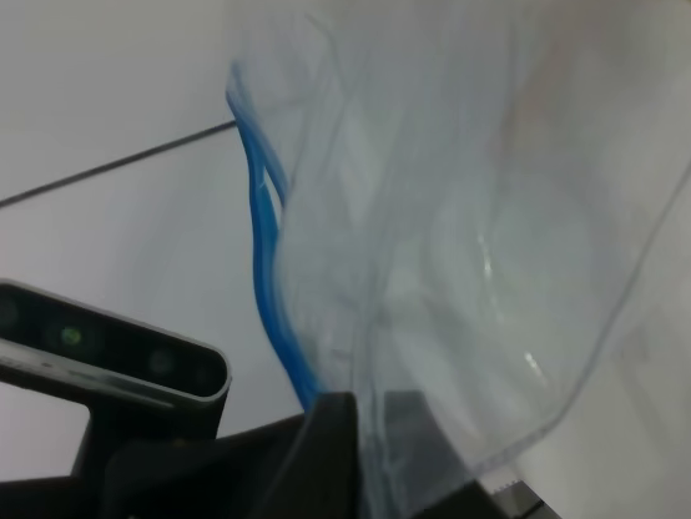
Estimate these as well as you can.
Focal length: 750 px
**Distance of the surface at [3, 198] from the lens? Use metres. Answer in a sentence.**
The range from the camera to the surface at [3, 198] is 0.593m.

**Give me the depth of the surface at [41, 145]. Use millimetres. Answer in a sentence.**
Relative to the camera, the surface at [41, 145] sits at a depth of 576mm.

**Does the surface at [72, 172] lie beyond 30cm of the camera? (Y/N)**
Y

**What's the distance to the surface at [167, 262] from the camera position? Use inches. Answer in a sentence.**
Along the camera's viewing axis, the surface at [167, 262] is 25.2in out.

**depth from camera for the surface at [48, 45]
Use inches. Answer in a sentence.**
Seen from the camera, the surface at [48, 45] lies at a depth of 21.3in.

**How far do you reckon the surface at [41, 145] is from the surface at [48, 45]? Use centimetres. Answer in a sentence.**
As the crow flies, the surface at [41, 145] to the surface at [48, 45] is 7.7cm.

